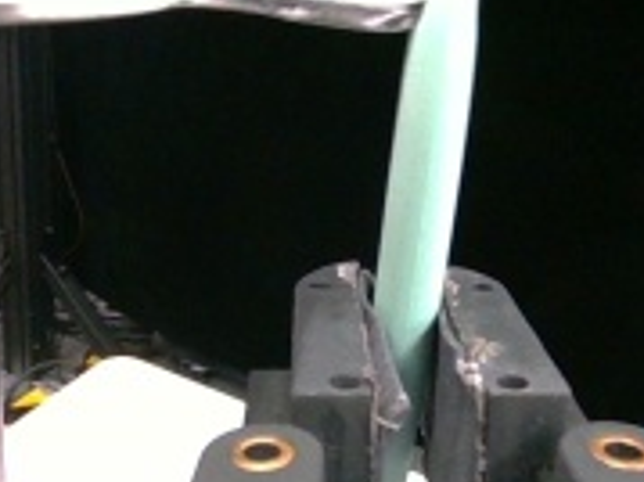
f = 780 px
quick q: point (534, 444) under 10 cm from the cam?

yes

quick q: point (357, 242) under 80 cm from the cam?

no

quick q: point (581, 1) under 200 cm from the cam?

yes

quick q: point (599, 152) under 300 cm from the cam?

yes

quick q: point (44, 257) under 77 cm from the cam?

no

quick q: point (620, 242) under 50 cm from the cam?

no

